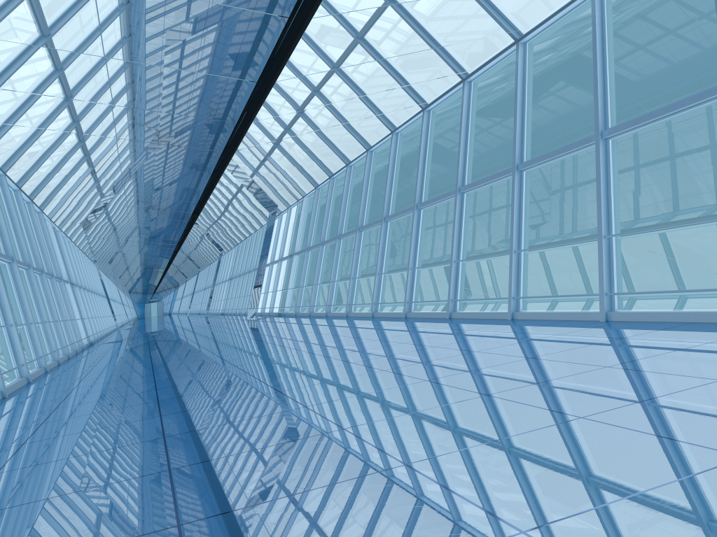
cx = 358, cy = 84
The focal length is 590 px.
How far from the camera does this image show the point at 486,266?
36.7m

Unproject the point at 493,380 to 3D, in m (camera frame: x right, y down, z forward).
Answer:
(1.01, 2.21, 4.43)

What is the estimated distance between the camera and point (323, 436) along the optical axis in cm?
348

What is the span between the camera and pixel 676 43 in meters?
53.5

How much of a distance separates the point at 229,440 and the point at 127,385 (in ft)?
14.8

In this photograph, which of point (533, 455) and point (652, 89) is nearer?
point (533, 455)

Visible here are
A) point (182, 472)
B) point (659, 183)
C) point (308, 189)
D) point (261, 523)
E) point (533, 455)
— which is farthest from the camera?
point (659, 183)

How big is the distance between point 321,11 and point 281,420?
3.78 metres

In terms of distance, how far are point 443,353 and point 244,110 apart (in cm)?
497

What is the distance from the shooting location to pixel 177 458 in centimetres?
347

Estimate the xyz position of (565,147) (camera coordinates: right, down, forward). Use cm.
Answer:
(298, 91, 855)

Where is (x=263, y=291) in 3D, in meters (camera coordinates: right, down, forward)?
(-3.74, 8.21, 23.37)

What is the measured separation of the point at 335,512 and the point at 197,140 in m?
9.01

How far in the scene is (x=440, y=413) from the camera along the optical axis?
3.63 meters

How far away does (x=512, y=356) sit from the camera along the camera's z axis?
5348mm

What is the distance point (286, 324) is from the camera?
16108 mm

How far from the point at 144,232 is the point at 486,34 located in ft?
61.9

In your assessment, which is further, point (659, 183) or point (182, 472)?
point (659, 183)

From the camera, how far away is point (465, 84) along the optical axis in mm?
12292

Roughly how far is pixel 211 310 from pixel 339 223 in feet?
84.5

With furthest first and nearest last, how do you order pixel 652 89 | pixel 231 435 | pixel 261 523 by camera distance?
1. pixel 652 89
2. pixel 231 435
3. pixel 261 523

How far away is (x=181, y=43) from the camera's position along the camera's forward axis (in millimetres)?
6971

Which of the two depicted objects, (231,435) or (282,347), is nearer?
(231,435)
